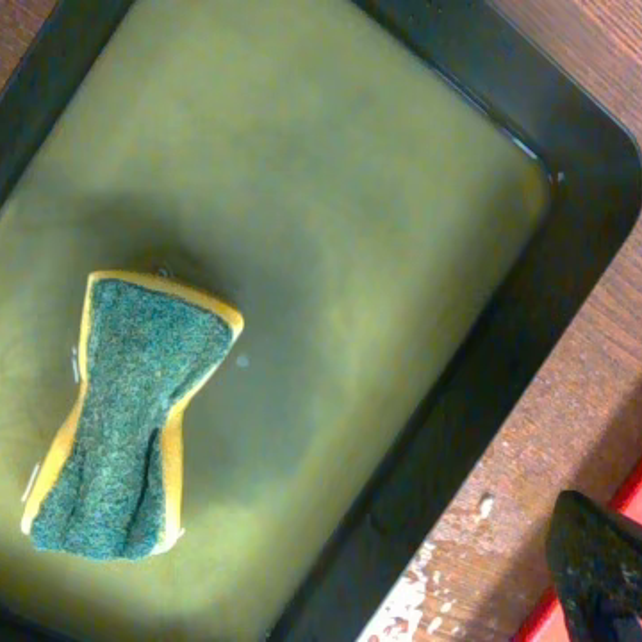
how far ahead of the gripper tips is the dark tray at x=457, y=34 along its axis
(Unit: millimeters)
152 mm
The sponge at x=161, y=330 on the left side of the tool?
yes
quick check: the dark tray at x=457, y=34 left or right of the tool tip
right
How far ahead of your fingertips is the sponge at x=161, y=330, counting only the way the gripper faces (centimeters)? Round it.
9 cm
